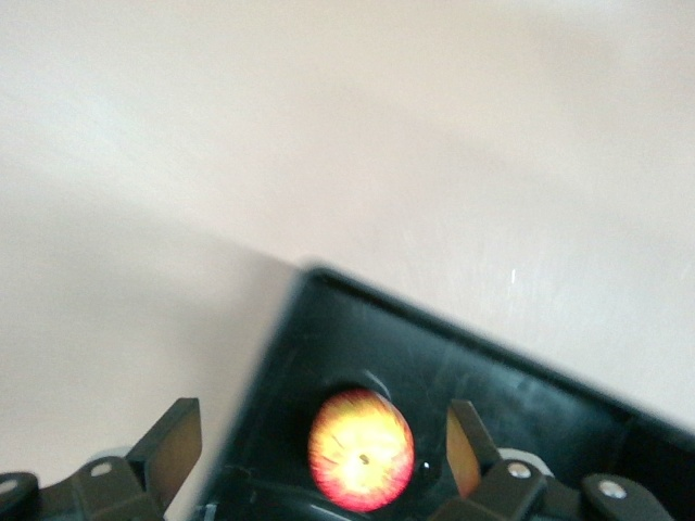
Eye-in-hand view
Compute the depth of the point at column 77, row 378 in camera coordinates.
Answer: Somewhere near 0.313 m.
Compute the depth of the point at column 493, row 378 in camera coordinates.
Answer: Somewhere near 0.332 m.
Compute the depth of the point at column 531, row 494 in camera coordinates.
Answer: Somewhere near 0.096 m.
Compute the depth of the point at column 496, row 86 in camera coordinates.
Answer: Somewhere near 0.332 m.
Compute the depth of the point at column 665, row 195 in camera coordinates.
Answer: Somewhere near 0.343 m.
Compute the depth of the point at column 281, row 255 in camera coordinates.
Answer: Somewhere near 0.322 m.
